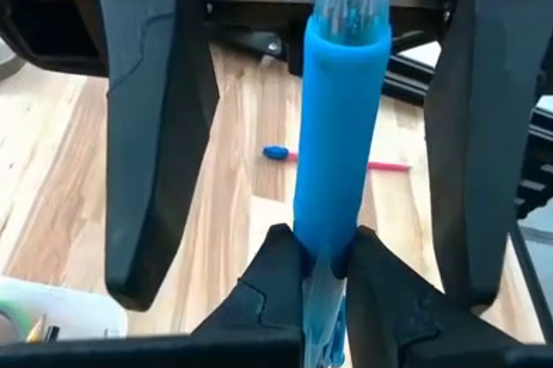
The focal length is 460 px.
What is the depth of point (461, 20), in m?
0.09
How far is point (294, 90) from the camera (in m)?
0.53
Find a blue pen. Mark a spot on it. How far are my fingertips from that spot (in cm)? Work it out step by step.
Where the fingertips would meet: pixel (334, 253), depth ≈ 11.0 cm
Blue pen: pixel (347, 31), depth ≈ 7.2 cm
Ahead = object depth − fingertip depth = 7.2 − 11.0 = -3.8 cm
Right of the fingertips ≈ -0.1 cm
Down from the fingertips ≈ -4.2 cm
Distance = √(ahead² + right² + down²) = √((-3.8)² + (-0.1)² + (-4.2)²) = 5.7 cm
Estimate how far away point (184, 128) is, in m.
0.09
